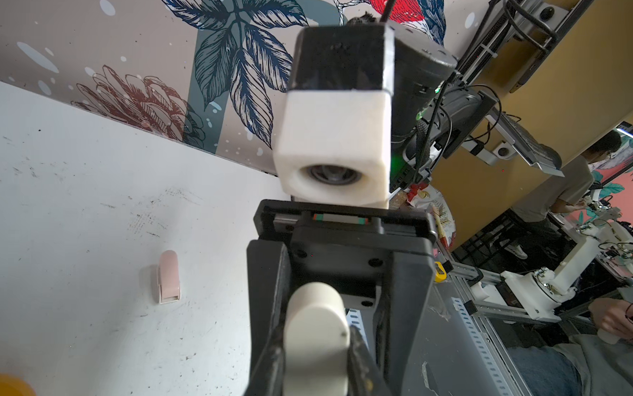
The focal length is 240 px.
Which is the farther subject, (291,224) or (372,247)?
(291,224)

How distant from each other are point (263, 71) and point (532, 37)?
1.996ft

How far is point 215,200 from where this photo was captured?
20.19 inches

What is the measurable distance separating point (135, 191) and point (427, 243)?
19.81 inches

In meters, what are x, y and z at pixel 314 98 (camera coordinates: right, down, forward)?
(-0.001, -0.029, 0.076)

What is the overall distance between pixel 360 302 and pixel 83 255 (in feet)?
1.32

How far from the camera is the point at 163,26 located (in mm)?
466

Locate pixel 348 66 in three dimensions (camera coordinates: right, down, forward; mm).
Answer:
(10, -38, 74)

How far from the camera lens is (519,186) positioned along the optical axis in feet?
3.36

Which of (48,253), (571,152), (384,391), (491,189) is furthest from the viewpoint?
(491,189)

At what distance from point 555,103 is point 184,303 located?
1.06 m

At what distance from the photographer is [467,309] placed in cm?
66.8

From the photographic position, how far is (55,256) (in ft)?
1.05

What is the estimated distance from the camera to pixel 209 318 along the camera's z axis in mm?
360

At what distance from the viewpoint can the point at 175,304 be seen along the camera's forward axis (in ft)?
1.15

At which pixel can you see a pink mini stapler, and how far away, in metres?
[168,277], 0.337 metres

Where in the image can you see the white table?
(67, 212)

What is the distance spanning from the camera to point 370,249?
0.12 m
